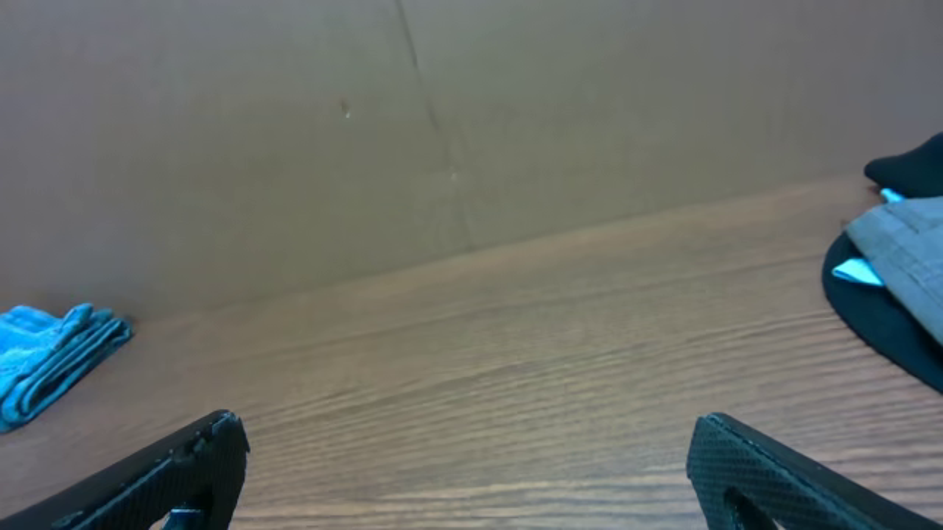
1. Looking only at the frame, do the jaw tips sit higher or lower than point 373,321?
lower
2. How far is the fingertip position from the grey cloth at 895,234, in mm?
about 419 mm
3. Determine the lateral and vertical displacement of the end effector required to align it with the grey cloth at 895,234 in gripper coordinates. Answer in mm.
right: 321 mm, down: 58 mm
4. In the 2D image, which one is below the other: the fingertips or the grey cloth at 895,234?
the fingertips
